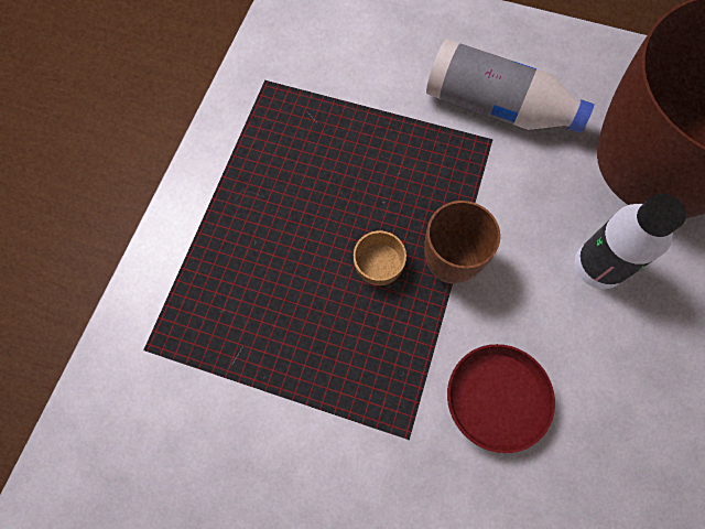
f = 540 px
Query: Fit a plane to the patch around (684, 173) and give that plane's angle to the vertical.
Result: about 3 degrees
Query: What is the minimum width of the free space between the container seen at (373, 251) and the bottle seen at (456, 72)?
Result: about 16.2 cm
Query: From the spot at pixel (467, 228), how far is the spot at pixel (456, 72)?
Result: about 15.7 cm
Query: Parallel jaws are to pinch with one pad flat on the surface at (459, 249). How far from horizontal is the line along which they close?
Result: about 90 degrees
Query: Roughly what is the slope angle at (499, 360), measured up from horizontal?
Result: about 2 degrees
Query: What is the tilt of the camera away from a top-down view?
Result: about 19 degrees
